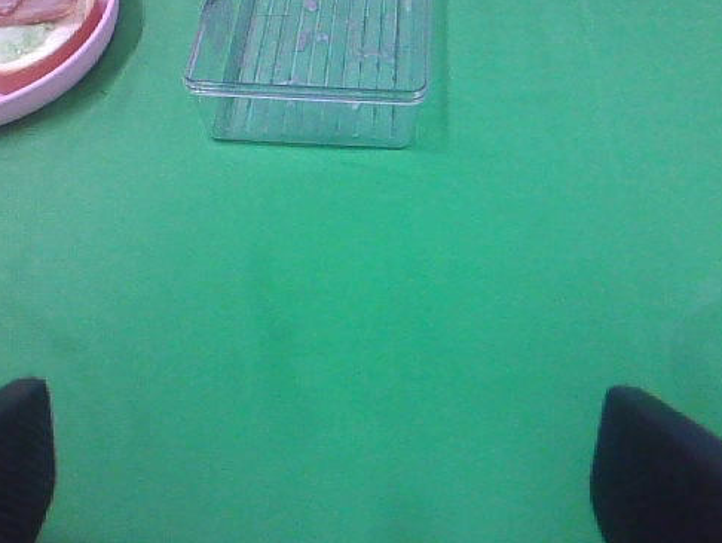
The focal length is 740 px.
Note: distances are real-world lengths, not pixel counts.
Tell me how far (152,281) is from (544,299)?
0.20 metres

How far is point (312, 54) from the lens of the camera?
18.15 inches

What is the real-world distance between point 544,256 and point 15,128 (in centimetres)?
31.2

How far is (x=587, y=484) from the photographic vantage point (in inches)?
12.70

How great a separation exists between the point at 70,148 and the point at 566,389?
30.1cm

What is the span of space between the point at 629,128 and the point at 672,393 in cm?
15.8

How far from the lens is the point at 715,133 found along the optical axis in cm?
42.2

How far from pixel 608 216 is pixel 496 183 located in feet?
0.19

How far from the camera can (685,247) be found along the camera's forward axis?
0.38m

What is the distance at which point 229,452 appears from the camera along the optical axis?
1.086 feet

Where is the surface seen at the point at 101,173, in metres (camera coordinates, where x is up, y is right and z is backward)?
(0.056, -0.147, -0.415)

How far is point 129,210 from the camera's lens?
0.40 metres

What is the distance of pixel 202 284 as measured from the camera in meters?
0.38

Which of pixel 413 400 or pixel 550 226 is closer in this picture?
pixel 413 400

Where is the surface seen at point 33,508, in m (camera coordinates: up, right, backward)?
(-0.034, -0.048, -0.108)

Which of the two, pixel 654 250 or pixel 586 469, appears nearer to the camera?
pixel 586 469

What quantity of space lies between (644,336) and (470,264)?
8.7cm

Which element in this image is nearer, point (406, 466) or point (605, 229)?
point (406, 466)

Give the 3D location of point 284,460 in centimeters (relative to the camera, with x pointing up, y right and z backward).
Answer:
(-8.3, -3.4, -32.9)

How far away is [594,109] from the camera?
433 millimetres

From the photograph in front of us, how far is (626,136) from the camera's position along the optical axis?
1.386 feet
